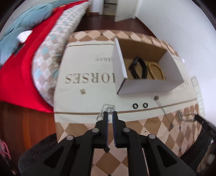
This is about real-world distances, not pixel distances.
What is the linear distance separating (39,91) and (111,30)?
0.397m

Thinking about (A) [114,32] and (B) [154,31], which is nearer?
(A) [114,32]

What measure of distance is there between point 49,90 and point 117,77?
0.795 ft

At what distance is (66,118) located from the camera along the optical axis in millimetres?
163

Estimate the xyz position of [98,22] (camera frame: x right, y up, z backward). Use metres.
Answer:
(-0.195, 1.341, -1.178)

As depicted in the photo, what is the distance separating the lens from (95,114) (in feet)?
0.572

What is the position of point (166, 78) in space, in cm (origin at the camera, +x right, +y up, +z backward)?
(19.2, 4.3, -22.3)

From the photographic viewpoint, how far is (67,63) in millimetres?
217

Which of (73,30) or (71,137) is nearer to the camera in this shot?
(71,137)

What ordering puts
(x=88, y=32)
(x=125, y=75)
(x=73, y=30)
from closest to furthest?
(x=125, y=75)
(x=88, y=32)
(x=73, y=30)

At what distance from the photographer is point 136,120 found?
178 mm

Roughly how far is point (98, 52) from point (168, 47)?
16.27 inches

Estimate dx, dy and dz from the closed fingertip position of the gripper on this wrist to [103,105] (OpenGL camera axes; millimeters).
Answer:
(-13, 4, -53)

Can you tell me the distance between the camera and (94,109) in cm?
17.8

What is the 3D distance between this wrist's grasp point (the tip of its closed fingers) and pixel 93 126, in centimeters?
6.1

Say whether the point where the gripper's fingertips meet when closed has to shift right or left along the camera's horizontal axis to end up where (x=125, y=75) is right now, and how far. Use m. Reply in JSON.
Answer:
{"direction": "right", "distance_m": 0.028}

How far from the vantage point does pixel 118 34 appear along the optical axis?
11.59 inches

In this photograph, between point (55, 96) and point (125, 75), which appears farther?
point (55, 96)

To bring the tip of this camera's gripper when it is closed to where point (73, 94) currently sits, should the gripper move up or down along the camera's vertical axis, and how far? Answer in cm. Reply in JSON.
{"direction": "up", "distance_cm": 2.9}

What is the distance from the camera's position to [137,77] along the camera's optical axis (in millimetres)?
202

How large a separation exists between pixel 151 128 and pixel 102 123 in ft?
0.506

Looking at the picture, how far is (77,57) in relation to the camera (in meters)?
0.227

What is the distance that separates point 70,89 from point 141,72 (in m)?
0.203

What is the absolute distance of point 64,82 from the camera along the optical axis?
0.194 m

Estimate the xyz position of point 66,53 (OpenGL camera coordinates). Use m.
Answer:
(-0.143, 0.128, -0.231)

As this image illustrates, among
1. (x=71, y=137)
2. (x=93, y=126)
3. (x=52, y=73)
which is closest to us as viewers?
(x=71, y=137)

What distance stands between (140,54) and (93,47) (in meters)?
0.157
